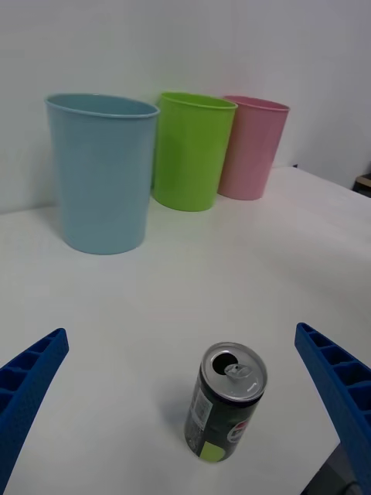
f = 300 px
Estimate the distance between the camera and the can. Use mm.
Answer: About 220 mm
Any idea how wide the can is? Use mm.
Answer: About 49 mm
